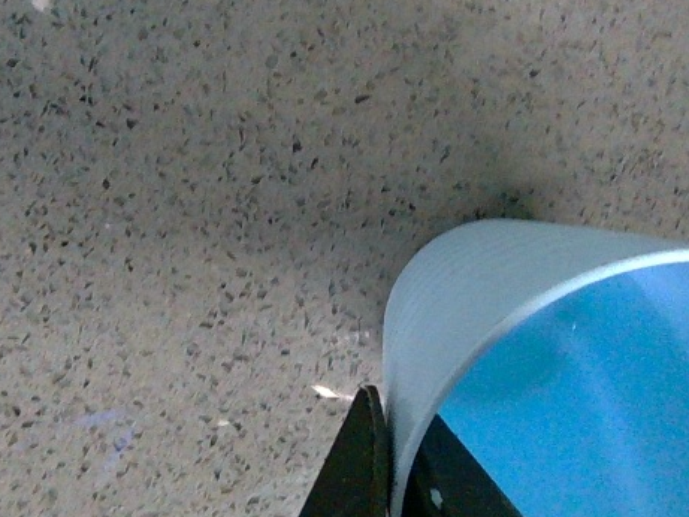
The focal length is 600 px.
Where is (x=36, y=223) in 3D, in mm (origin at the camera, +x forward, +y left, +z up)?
(142, 74, 8)

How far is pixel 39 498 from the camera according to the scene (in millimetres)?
145

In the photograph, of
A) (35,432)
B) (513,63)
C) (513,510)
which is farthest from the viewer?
(513,63)

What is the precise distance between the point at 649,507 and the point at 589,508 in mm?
12

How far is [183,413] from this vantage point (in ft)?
0.498

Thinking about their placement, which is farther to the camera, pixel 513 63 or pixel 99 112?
pixel 513 63

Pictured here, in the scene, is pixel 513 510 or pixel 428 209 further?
pixel 428 209

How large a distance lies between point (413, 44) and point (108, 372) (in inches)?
4.57

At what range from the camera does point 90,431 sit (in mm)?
147

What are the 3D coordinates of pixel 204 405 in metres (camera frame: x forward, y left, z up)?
(0.153, 0.037, -0.038)

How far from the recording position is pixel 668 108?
178 mm

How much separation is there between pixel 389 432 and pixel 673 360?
0.251ft

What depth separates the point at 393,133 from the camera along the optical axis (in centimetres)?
16.0

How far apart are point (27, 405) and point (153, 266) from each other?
0.046 m

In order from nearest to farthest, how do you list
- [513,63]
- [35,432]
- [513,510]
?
[513,510] < [35,432] < [513,63]

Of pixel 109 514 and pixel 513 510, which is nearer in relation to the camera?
pixel 513 510

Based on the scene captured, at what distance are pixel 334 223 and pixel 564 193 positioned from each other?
6.7 cm

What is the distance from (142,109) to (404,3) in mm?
73

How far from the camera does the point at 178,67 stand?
0.148m

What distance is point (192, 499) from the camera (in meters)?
0.153

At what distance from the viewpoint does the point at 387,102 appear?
0.160m

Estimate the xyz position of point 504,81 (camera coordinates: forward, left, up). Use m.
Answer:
(0.167, -0.044, 0.048)

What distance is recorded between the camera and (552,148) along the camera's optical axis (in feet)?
0.559
